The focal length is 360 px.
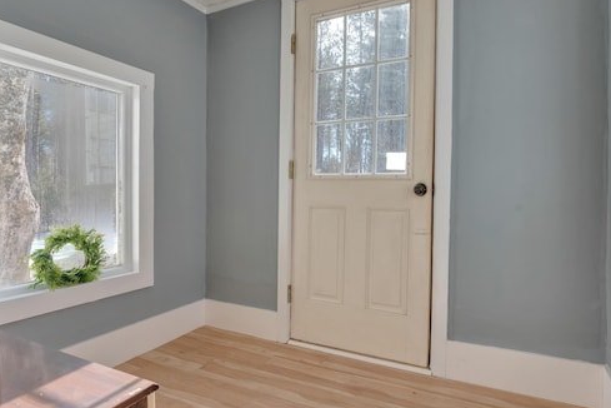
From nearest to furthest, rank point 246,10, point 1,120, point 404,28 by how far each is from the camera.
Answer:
point 1,120 < point 404,28 < point 246,10

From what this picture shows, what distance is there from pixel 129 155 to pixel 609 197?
248cm

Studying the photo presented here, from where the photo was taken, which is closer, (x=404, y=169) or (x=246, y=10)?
(x=404, y=169)

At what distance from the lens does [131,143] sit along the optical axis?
7.23 feet

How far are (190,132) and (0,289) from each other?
4.45ft

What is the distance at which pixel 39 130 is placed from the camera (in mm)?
1816

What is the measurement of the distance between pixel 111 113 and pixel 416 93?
175 centimetres

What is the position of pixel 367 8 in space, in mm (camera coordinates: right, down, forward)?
(365, -1136, 2074)

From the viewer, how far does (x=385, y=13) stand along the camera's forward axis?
6.68 feet

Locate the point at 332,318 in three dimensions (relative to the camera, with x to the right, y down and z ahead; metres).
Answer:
(0.17, 0.70, 2.24)

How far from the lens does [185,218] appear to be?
2.53m

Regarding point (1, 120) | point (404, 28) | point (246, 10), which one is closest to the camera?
point (1, 120)

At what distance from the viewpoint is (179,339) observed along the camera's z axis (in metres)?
2.43

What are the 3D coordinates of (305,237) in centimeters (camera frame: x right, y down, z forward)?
(0, 21, 232)

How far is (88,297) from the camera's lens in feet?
6.42

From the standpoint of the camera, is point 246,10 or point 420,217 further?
point 246,10

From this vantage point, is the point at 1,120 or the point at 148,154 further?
the point at 148,154

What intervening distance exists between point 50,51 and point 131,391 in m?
1.66

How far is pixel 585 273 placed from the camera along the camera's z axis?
1640 millimetres

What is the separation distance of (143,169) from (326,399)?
1.63 metres

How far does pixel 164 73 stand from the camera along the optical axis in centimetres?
233

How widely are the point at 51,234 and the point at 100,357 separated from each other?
710mm

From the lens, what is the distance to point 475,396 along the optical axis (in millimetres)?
1746
